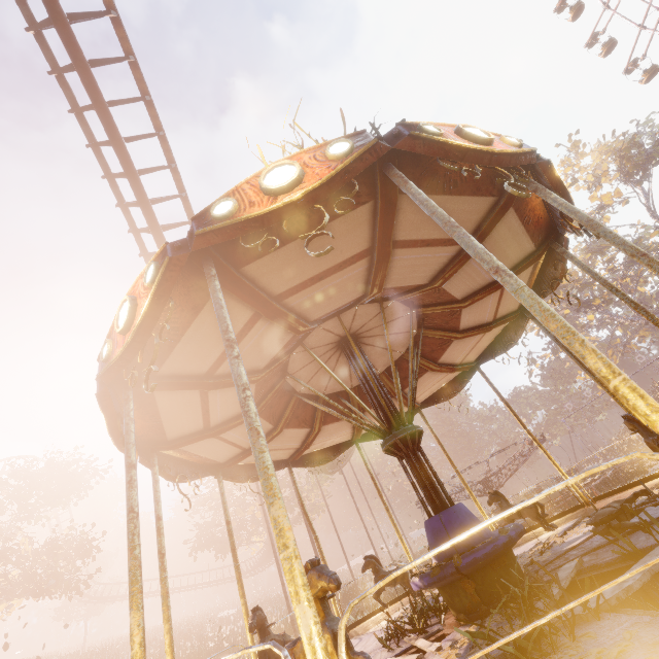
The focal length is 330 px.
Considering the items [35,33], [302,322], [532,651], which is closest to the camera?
[532,651]

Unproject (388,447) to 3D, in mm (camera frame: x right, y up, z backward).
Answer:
(901, -1793, -5012)

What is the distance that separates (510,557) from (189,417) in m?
4.57

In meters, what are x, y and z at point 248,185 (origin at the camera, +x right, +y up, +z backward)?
(-0.73, 1.30, -2.99)

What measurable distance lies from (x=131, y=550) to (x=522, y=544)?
713 centimetres

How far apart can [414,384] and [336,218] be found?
3.78 m

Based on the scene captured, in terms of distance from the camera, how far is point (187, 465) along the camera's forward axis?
623cm

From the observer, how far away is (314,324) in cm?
459

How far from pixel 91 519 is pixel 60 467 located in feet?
227

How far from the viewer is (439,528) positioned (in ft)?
14.0

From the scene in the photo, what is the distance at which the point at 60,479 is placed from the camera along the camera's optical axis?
25281 millimetres

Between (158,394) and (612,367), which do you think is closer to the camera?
(612,367)

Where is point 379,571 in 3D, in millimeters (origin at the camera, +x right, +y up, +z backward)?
(967, -4697, -6383)

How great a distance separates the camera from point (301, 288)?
3.76 meters

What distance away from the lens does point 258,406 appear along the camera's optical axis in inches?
218

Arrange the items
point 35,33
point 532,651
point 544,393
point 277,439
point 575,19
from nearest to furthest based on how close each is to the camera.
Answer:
point 532,651
point 277,439
point 35,33
point 575,19
point 544,393

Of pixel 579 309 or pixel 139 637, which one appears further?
pixel 579 309

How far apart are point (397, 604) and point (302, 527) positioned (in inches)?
3099

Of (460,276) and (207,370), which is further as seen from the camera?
(460,276)

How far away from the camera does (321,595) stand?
2.27 meters

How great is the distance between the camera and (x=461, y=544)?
4047 millimetres

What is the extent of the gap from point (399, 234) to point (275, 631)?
26.2 metres

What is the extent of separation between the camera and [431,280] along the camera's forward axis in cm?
476
